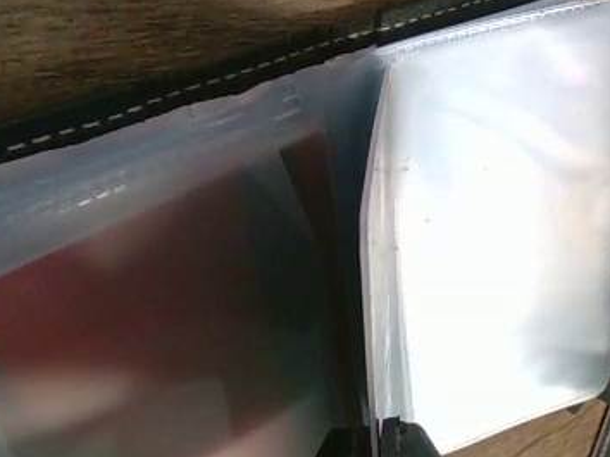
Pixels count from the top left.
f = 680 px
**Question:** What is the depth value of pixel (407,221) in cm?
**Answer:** 12.0

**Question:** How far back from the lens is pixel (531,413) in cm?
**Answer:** 15.7

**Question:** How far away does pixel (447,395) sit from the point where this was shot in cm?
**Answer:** 14.3

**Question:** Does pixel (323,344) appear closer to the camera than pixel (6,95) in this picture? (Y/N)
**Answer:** N

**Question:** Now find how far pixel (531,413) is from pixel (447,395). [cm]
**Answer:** 2.8

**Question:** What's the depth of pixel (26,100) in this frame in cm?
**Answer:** 8.6

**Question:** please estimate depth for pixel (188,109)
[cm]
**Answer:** 9.8

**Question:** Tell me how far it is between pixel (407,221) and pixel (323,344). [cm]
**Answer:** 2.7

